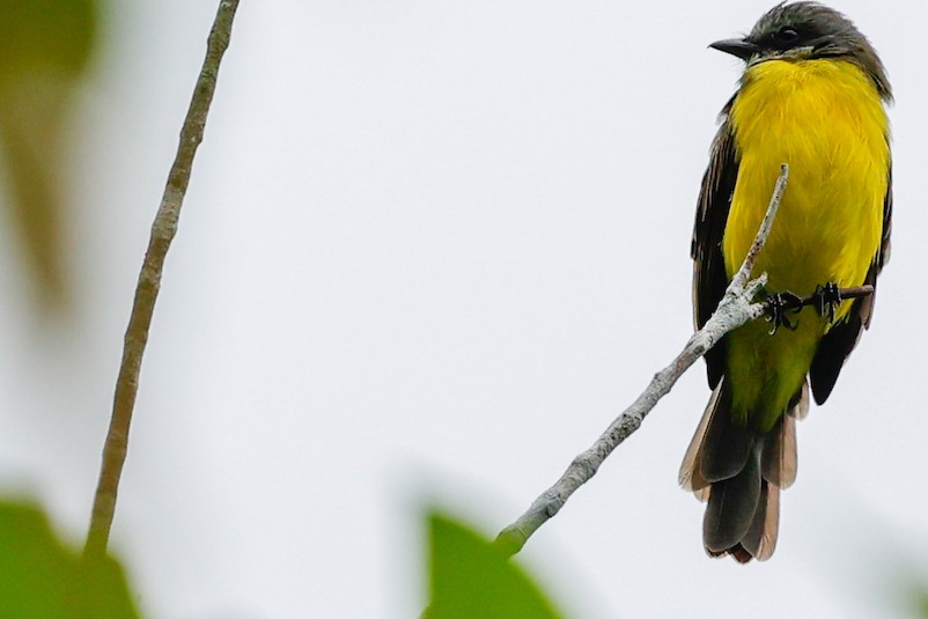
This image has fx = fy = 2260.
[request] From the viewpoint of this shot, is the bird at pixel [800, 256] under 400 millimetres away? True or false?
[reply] False.
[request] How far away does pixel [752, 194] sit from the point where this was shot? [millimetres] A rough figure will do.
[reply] That's 598 millimetres.
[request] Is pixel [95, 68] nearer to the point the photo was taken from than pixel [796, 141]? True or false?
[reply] True.
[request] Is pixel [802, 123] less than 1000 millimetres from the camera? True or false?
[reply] True.
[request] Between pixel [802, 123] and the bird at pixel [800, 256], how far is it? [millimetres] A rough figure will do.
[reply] Just about 36 millimetres.
